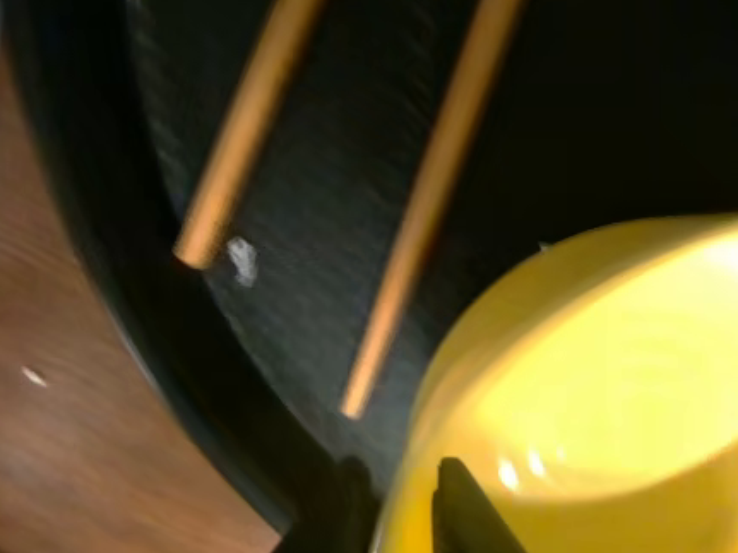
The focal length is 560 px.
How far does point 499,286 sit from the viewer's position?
13.0 centimetres

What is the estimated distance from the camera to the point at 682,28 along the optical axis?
0.107m

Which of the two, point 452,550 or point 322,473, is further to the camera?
point 322,473

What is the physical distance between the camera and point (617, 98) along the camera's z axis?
0.375 ft

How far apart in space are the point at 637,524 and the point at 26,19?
171mm

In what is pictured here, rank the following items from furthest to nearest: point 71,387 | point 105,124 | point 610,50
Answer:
point 71,387
point 105,124
point 610,50

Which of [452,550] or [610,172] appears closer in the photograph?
[452,550]

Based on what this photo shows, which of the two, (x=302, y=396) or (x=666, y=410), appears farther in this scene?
(x=302, y=396)

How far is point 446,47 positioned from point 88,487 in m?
0.184

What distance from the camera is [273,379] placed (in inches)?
6.25

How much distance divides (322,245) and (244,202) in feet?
0.073

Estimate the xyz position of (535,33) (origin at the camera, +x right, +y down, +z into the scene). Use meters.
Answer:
(0.034, -0.050, 0.113)

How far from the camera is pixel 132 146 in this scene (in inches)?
5.40

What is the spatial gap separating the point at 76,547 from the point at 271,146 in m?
0.175

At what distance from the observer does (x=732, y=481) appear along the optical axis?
118 mm

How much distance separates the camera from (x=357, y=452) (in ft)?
0.531

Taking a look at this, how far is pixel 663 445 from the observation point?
120 millimetres

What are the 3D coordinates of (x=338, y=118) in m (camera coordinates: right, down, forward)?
(-0.007, -0.036, 0.129)

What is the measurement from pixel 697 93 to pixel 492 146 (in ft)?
0.141

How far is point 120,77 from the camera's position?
13.2 cm

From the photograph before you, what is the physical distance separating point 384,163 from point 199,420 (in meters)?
0.084

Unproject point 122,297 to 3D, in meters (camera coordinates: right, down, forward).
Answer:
(-0.061, 0.005, 0.140)

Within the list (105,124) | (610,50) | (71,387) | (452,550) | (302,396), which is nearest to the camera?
(452,550)
